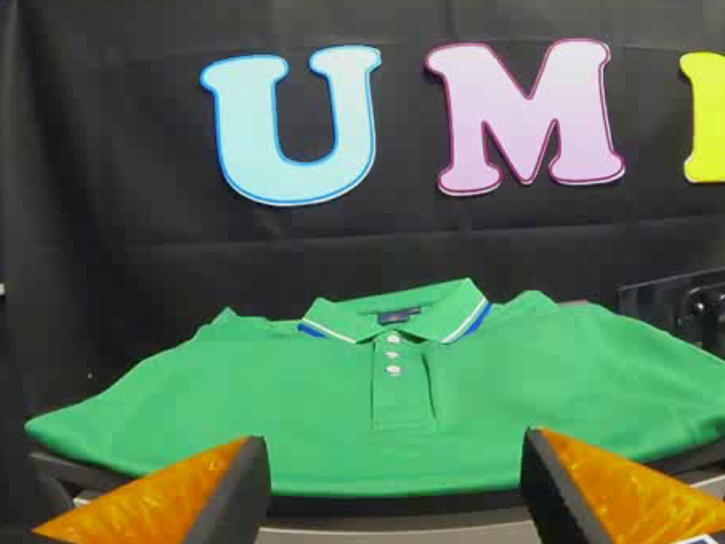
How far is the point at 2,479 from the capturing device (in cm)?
84.0

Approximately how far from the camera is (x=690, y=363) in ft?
0.798

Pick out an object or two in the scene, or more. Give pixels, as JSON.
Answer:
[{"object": "green polo shirt", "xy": [414, 401]}, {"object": "desk", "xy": [382, 515]}]

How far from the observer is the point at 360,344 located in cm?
38.4

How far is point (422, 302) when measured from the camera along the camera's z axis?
47.2cm

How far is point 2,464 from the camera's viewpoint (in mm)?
849

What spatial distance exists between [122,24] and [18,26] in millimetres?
280

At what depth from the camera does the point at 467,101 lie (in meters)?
0.893

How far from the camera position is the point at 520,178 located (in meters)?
0.913

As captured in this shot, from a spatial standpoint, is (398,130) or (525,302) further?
(398,130)

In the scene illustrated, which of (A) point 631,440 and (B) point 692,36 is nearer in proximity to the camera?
(A) point 631,440

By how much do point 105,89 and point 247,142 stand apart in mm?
335

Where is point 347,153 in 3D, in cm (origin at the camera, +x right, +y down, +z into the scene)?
(-2.8, -24.0, 91.0)

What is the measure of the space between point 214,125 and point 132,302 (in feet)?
1.385

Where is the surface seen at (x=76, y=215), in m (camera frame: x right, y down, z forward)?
(-0.565, -0.112, 0.922)

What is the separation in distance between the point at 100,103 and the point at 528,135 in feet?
2.730

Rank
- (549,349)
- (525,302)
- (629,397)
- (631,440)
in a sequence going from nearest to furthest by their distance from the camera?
(631,440), (629,397), (549,349), (525,302)

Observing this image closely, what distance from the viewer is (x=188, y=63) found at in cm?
88.5
